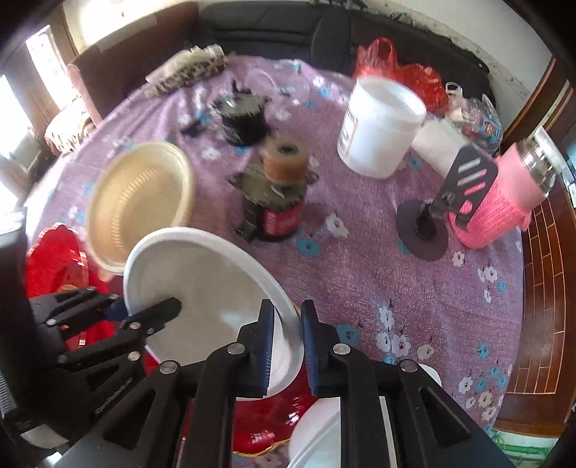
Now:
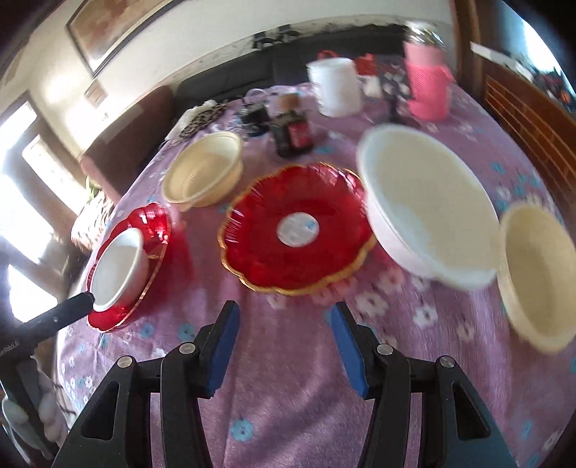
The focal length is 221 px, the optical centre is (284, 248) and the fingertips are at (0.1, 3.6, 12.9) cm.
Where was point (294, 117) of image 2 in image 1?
[279, 200]
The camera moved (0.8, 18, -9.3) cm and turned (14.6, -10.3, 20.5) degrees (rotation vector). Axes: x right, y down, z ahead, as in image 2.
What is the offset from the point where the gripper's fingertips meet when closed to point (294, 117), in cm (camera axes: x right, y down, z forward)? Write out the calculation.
In image 1: (279, 200)
Lens distortion: too large to triangulate
Estimated depth ≈ 26.5 cm
Right of the camera ≈ 1.4 cm
Down from the camera ≈ -18.0 cm
Offset = (right, down, depth) - fingertips = (1.4, -18.0, 26.5) - (0.1, 3.6, 12.9) = (1.3, -21.6, 13.6) cm
Between the fingers? no
